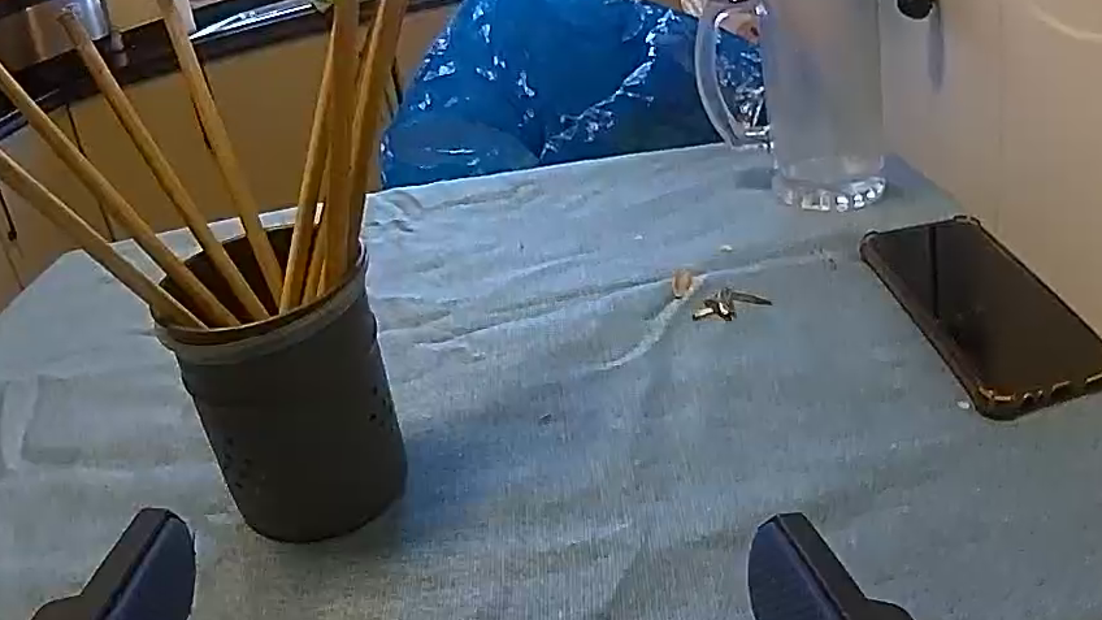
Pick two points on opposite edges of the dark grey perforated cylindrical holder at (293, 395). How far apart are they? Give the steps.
Real size ≈ 7.0 cm
Edges: (210, 443), (388, 384)
Size in the image = √((388 − 210)² + (443 − 384)²) = 188 px
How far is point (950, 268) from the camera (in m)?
0.361
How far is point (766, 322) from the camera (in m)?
0.371
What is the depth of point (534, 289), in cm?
44.5
